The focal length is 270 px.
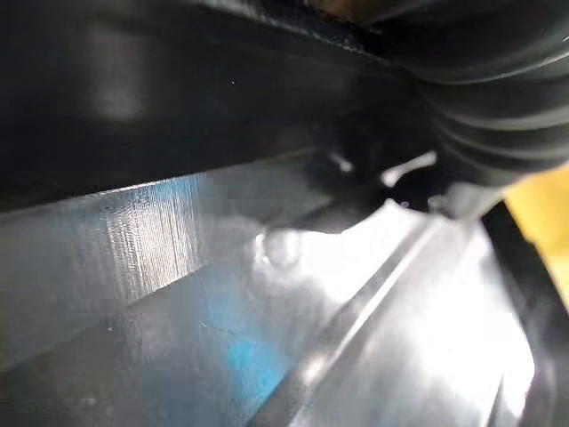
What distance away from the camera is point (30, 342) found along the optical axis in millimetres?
75

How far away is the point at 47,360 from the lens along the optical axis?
7.8 cm

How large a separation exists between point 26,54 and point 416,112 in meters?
0.09

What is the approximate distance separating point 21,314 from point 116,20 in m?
0.08

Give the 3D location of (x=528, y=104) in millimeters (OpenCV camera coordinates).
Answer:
(33, -16, 38)

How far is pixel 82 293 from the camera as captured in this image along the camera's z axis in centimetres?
8.2

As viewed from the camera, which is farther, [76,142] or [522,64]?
[76,142]

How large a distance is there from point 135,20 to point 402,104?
0.08m

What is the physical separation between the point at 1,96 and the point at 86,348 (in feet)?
0.25

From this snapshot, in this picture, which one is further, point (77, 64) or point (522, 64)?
point (77, 64)

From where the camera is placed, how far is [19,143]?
6.8 centimetres

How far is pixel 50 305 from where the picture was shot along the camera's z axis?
78 mm

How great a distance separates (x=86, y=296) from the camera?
0.273 ft

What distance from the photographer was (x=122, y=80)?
0.08 meters

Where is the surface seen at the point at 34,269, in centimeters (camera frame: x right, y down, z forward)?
(-7.2, 1.4, 7.5)

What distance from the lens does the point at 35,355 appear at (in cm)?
7.6

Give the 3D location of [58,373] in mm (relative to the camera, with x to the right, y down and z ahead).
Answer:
(-70, 45, 80)

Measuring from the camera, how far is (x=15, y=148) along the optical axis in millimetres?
67

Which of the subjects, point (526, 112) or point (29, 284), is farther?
point (29, 284)

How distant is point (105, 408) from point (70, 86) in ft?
0.32
